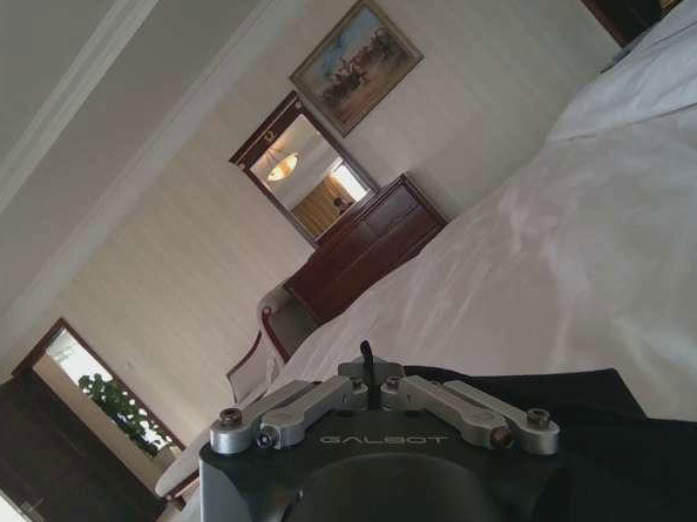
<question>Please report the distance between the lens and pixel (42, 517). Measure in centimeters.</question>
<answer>394 centimeters</answer>
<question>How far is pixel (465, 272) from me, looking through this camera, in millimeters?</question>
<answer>836 millimeters</answer>
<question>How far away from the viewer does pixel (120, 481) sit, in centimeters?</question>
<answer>460 centimeters</answer>
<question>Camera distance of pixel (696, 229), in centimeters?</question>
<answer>39 centimeters</answer>
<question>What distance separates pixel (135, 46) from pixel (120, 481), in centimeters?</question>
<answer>414 centimeters</answer>
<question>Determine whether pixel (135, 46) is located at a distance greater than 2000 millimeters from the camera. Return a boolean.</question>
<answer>true</answer>
